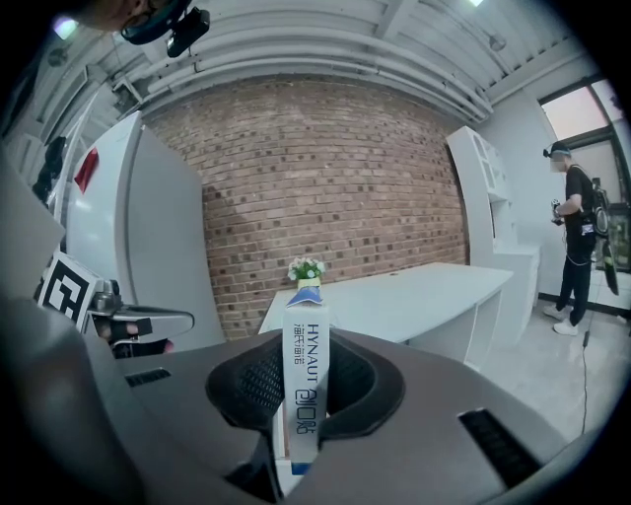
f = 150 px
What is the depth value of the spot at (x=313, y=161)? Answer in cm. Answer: about 84.1 cm
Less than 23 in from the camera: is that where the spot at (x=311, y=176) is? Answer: no
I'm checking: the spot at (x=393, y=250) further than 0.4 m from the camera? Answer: yes
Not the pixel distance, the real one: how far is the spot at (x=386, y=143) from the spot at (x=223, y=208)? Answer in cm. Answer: about 122.1 cm
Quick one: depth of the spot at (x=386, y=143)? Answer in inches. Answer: about 35.5 in
